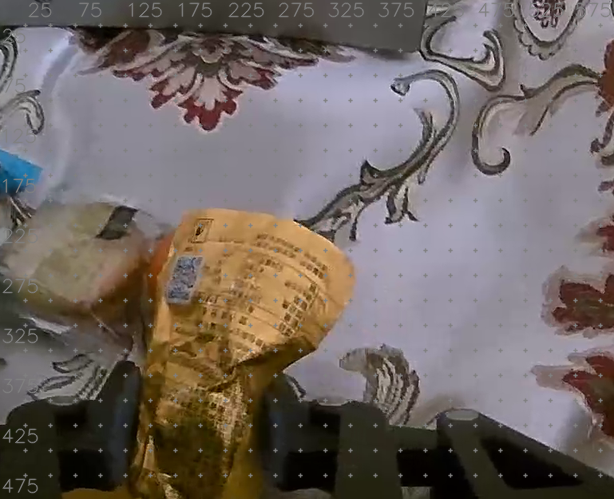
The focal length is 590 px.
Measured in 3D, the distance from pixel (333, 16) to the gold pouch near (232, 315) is 177 millimeters.
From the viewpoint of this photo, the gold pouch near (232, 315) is 125 millimeters away.
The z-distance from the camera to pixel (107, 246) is 184 millimeters.
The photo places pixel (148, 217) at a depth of 198 millimeters.
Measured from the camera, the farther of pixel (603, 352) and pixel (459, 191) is pixel (459, 191).
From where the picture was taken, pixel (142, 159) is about 229 millimeters away.
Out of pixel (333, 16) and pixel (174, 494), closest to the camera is pixel (174, 494).
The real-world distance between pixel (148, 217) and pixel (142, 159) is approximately 42 millimeters.
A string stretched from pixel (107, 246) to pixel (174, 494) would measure 98 millimeters.
